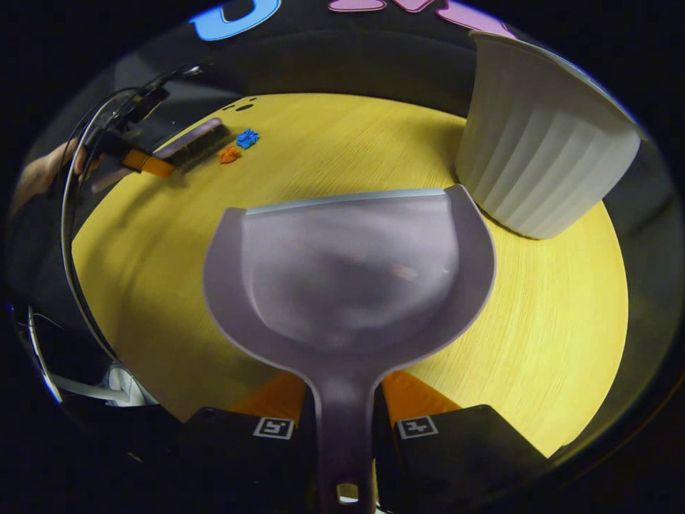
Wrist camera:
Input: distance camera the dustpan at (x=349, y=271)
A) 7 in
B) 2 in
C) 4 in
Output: A
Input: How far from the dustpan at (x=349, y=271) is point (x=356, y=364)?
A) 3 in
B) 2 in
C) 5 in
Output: A
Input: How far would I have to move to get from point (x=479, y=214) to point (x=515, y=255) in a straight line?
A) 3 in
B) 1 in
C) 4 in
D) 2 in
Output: C
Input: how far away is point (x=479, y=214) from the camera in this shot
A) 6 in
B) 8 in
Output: A
